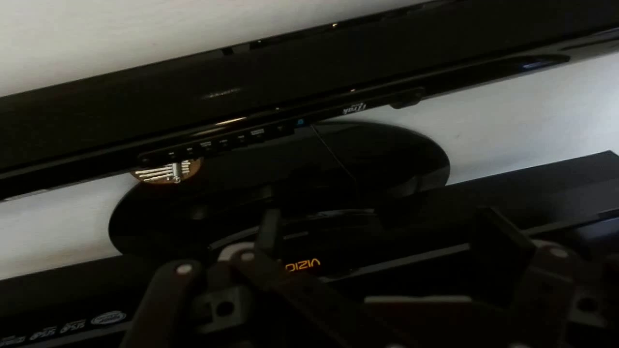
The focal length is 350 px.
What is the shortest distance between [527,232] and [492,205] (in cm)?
4.3

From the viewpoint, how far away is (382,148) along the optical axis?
0.404 metres

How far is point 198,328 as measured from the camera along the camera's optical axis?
110mm

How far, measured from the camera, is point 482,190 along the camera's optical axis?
1.331ft

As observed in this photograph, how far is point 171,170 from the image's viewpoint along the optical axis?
1.097 feet

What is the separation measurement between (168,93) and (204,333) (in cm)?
20.8

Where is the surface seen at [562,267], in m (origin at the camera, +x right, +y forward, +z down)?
(0.076, 0.108, 0.028)

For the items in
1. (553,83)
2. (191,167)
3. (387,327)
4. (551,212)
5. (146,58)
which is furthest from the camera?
(553,83)

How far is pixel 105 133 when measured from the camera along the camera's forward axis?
25.9cm

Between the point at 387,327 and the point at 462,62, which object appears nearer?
the point at 387,327

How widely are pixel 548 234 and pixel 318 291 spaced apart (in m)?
0.353

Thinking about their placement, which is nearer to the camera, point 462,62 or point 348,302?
point 348,302

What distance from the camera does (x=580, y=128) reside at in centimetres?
46.0

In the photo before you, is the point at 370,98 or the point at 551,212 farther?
the point at 551,212

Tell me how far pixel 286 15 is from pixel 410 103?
0.129 meters

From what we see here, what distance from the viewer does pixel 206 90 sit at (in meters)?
0.268

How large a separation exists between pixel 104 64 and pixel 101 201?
0.512ft

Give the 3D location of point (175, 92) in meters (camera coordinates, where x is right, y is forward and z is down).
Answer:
(-0.102, 0.267, -0.063)

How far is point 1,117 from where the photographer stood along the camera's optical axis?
26.3 centimetres

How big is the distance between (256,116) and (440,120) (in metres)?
0.237

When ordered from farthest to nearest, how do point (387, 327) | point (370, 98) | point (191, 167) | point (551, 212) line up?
1. point (551, 212)
2. point (191, 167)
3. point (370, 98)
4. point (387, 327)

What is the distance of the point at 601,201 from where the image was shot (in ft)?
1.225

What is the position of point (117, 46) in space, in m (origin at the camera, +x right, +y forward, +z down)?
(-0.158, 0.290, -0.106)
